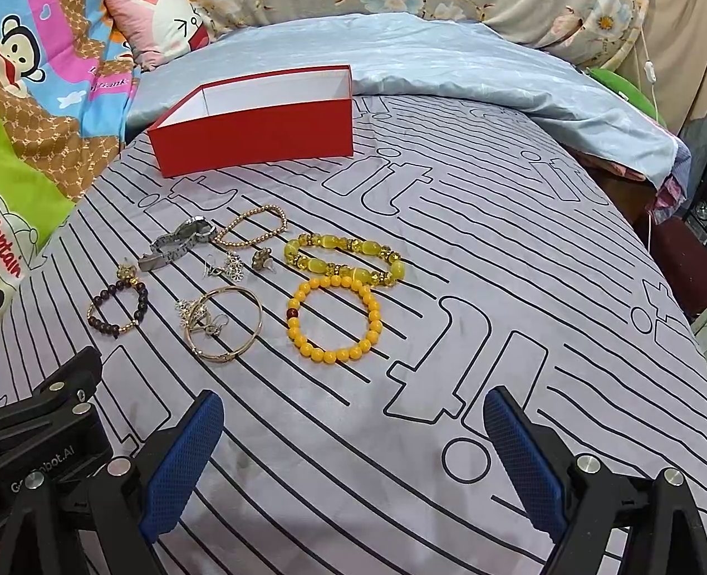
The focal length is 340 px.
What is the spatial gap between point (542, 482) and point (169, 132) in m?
0.407

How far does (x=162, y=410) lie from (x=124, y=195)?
29.0 centimetres

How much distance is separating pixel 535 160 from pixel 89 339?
482mm

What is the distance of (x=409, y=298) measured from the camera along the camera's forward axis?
22.5cm

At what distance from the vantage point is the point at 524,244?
25.7 cm

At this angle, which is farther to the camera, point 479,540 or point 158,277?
point 158,277

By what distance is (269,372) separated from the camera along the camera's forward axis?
0.629ft

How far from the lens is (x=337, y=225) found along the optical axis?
0.277 m

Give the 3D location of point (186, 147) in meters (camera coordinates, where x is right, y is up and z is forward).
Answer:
(-0.182, 0.154, 0.325)

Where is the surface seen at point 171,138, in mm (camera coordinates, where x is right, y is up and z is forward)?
(-197, 164, 314)

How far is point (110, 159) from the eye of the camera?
447 mm

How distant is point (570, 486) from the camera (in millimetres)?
59

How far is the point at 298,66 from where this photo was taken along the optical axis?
54.4 cm

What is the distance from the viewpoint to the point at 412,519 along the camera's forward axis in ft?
0.447

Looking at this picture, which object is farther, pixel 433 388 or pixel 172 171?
pixel 172 171

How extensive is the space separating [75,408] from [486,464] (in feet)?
0.599

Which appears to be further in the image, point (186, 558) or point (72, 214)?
point (72, 214)
